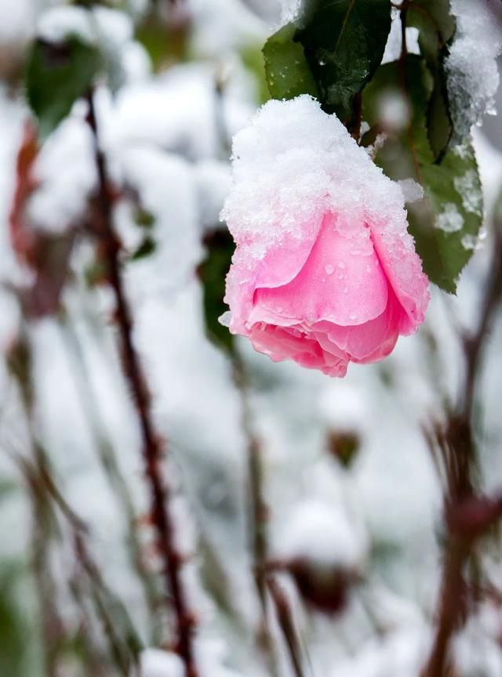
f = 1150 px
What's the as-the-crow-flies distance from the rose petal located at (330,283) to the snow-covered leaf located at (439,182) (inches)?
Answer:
2.3 in
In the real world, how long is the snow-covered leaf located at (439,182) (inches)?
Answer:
2.7 in
